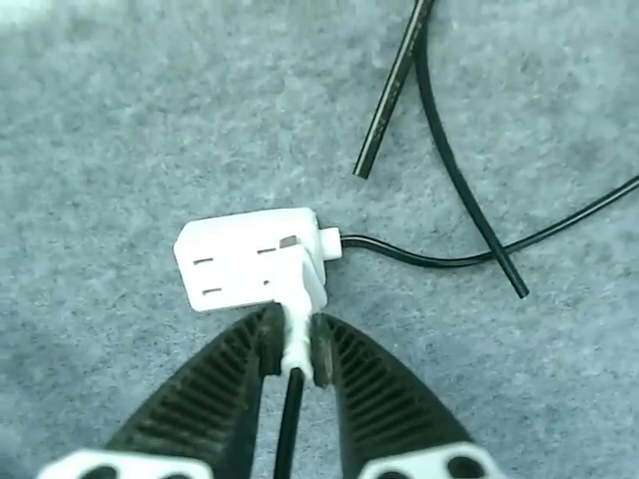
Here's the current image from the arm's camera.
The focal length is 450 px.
Q1. Along the camera's viewing axis, how much farther is the black rod at (391, 90) than the surface at (250, 348)? Use a full sentence.
A1. The range offset of the black rod at (391, 90) beyond the surface at (250, 348) is 30 millimeters.

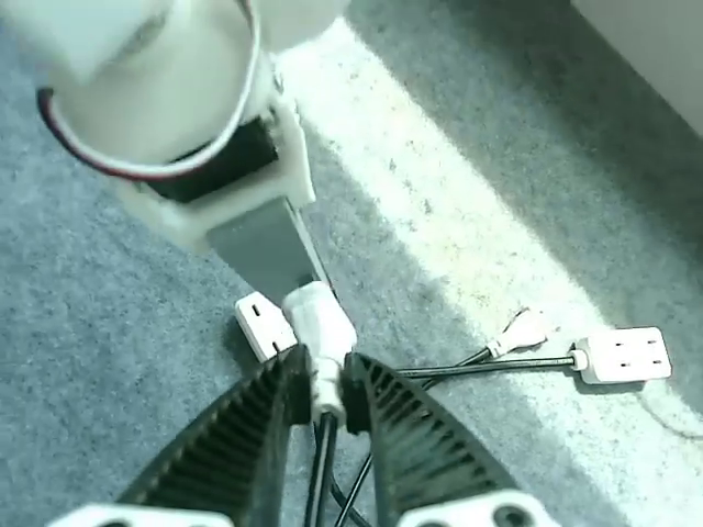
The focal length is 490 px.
Q2. Along the camera's viewing axis, how much farther is the loose white plug at (525, 327) than the white two-prong plug at (315, 318)? Use a full sentence.
A2. The range offset of the loose white plug at (525, 327) beyond the white two-prong plug at (315, 318) is 159 millimeters.

